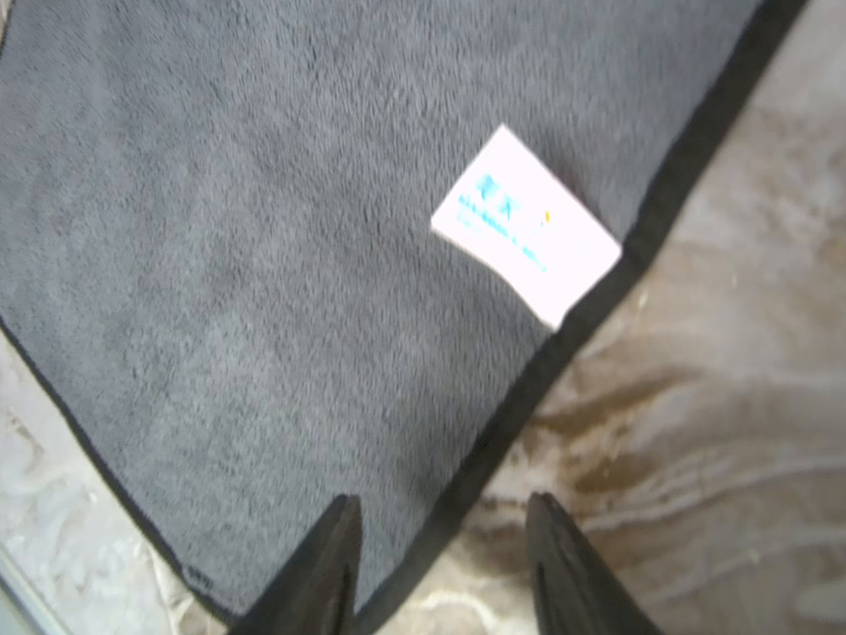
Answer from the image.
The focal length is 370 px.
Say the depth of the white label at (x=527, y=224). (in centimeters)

The camera is 10.4 cm from the white label at (x=527, y=224).

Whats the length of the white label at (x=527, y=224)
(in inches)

around 1.9 in

